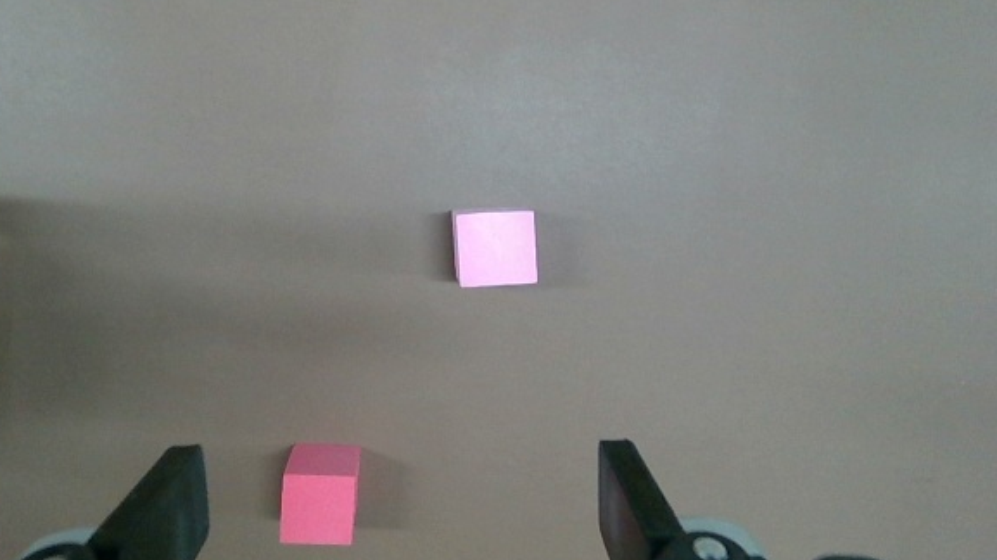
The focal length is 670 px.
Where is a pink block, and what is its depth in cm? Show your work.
Position in the image: (323, 472)
Edge pixels: (317, 543), (322, 445)
Size in pixels = √((322 - 317)² + (543 - 445)²) = 98 px
Physical size ≈ 7.9 cm
Depth = focal length × physical size / size in pixels = 670 × 7.9 / 98 = 54.0 cm
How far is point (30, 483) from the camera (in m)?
0.593
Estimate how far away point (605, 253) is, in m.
0.600
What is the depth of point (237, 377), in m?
0.595
